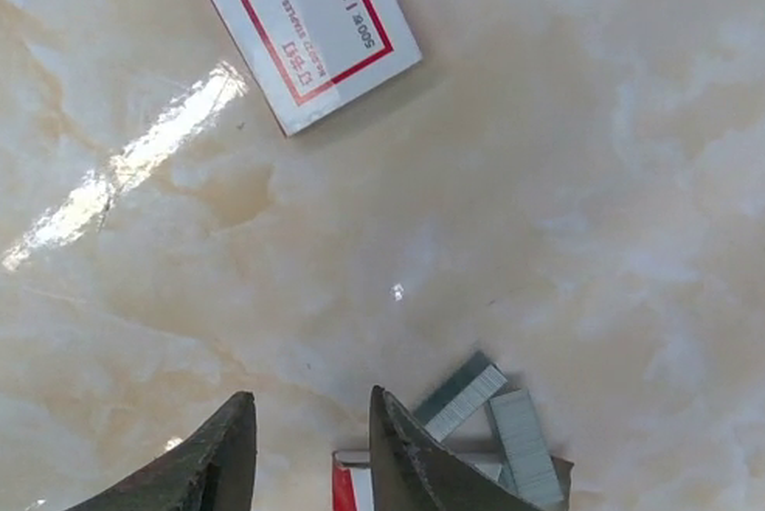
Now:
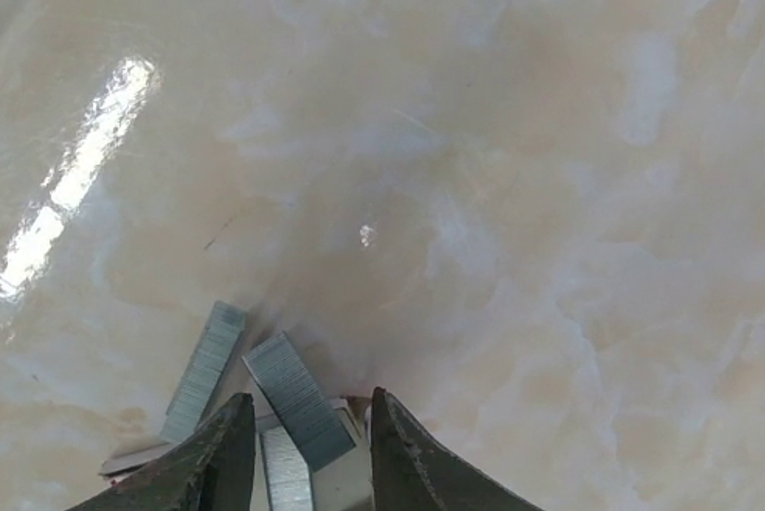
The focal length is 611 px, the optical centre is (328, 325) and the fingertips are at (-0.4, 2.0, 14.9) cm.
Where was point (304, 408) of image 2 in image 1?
[528, 456]
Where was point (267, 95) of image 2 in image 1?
[582, 204]
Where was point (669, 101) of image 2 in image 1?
out of view
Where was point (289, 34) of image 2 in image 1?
[617, 165]
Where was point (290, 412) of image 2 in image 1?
[516, 456]
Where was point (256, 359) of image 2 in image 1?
[500, 405]
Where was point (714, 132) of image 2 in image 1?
out of view
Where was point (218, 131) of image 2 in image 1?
[534, 219]
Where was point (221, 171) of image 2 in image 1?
[524, 249]
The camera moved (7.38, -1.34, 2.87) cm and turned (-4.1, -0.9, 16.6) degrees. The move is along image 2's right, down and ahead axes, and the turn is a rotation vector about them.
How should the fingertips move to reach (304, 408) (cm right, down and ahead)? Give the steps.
Match in image 1: (528, 456)
Lens distortion: small
Without the rotation = (528, 456) rotated by (4.1, 0.9, -16.6) degrees = (559, 349)
Shift in x = 559 − 304 = 255 px
Pixels from centre = 559 − 328 = 231 px
Depth = (focal length × move right − pixels from centre × move ahead) / shift = (611 × 7.38 − 231 × 2.87) / 255 = (4509.18 − 662.97) / 255 = 3846.21 / 255 = 15.1 cm
Right of the camera = (x − centre x) × depth / focal length = (304 − 328) × 15.1 / 611 = -0.6 cm
Down from the camera = (y − centre y) × depth / focal length = (408 − 325) × 15.1 / 611 = 2.1 cm
From the fingertips = (right, down, depth) − fingertips = (-0.6, 2.1, 15.1) − (-0.4, 2.0, 14.9) = (-0.2, 0.1, 0.2) cm
Between the fingers? yes
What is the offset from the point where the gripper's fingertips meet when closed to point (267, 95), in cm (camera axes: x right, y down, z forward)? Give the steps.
Match in image 1: (582, 204)
Lens distortion: small
Without the rotation = (582, 204) rotated by (4.1, 0.9, -16.6) degrees = (546, 86)
Shift in x = 546 − 267 = 279 px
Pixels from centre = 546 − 328 = 218 px
Depth = (focal length × move right − pixels from centre × move ahead) / shift = (611 × 7.38 − 218 × 2.87) / 279 = (4509.18 − 625.66) / 279 = 3883.52 / 279 = 13.9 cm
Right of the camera = (x − centre x) × depth / focal length = (267 − 328) × 13.9 / 611 = -1.4 cm
Down from the camera = (y − centre y) × depth / focal length = (95 − 325) × 13.9 / 611 = -5.2 cm
From the fingertips = (right, down, depth) − fingertips = (-1.4, -5.2, 13.9) − (-0.4, 2.0, 14.9) = (-1.0, -7.2, -1.0) cm
Between the fingers? no
